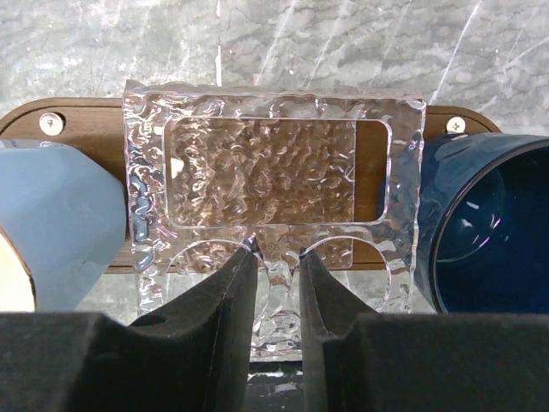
Query: Give the depth of the spot at (62, 181) relative to the camera.
Result: 14.4 cm
Query: Give the depth of the spot at (50, 122) relative to the camera.
Result: 20.1 cm
Query: Give the depth of the spot at (502, 141) relative to the camera.
Result: 14.1 cm
Query: Give the depth of the spot at (254, 52) relative to the camera.
Result: 22.1 cm
Query: Give the depth of the spot at (484, 292) relative to the camera.
Result: 18.4 cm
Query: Give the depth of the spot at (49, 69) relative to the camera.
Result: 22.0 cm
